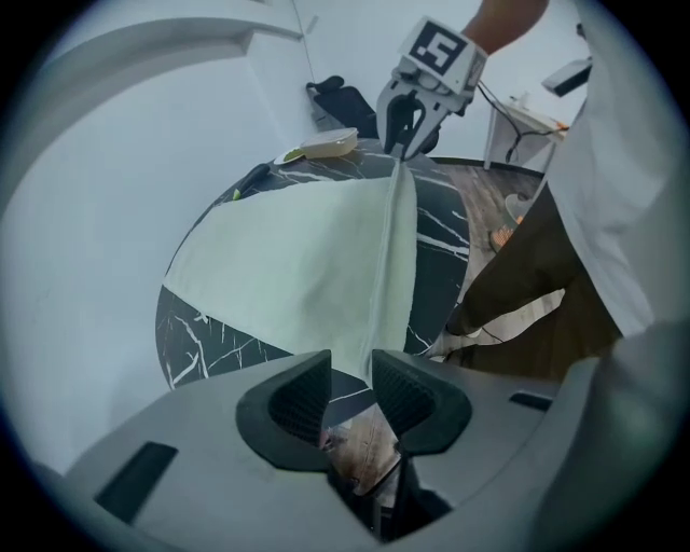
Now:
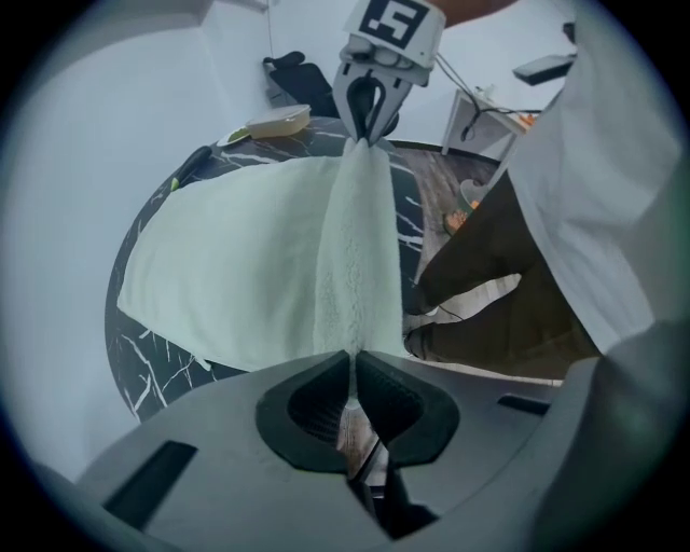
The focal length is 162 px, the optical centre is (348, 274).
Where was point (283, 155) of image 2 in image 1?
[336, 174]
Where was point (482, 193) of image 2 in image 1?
[526, 207]
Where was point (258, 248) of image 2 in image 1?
[318, 253]
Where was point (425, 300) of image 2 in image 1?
[467, 320]
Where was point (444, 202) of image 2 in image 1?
[489, 218]
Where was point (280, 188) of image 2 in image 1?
[337, 202]
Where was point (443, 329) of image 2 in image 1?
[485, 350]
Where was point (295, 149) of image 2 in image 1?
[347, 168]
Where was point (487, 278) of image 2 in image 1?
[534, 296]
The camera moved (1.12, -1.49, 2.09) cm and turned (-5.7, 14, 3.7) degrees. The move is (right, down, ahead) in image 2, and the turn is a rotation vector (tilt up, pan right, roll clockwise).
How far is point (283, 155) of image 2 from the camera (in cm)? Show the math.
In image 1: (336, 174)
Lens distortion: too large to triangulate
Depth ~ 26.1 cm
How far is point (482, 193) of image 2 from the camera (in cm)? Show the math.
In image 1: (526, 207)
Lens distortion: too large to triangulate
Depth ~ 83.8 cm
